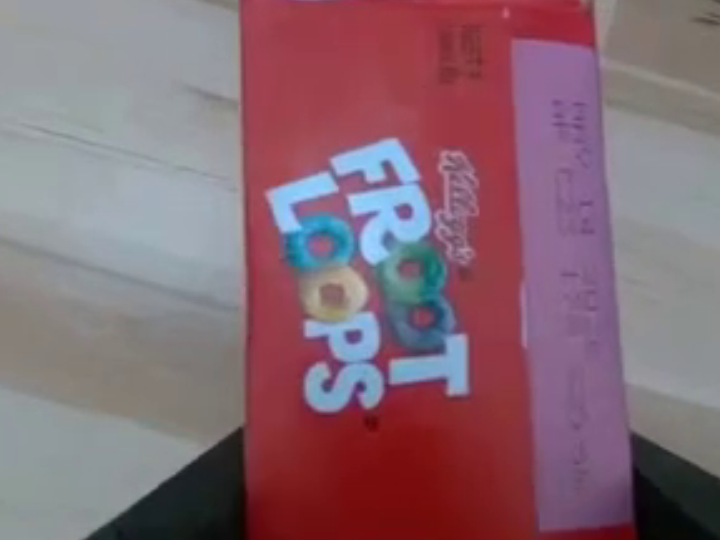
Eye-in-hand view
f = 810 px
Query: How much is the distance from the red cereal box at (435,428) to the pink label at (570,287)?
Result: That's roughly 0.8 in.
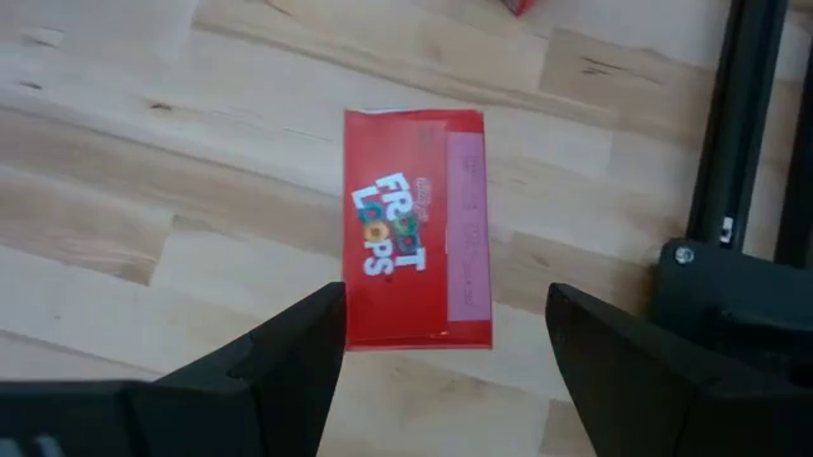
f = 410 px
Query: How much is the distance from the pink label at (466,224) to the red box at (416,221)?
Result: That's roughly 0.6 in.
